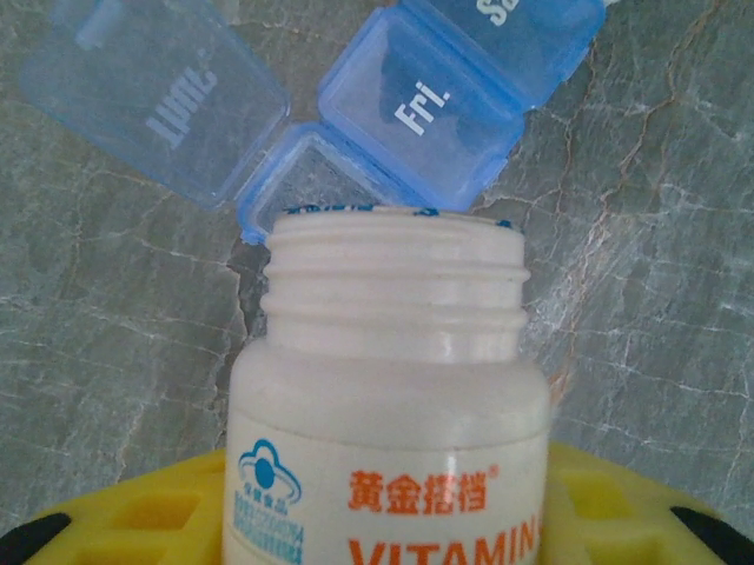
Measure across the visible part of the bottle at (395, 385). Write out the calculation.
Real size ≈ 4.3 cm
Opposite edges: (231, 385), (547, 385)
Apparent size = 547 − 231 = 316 px
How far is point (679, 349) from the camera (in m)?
0.135
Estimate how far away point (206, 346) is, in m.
0.118
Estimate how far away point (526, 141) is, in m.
0.122
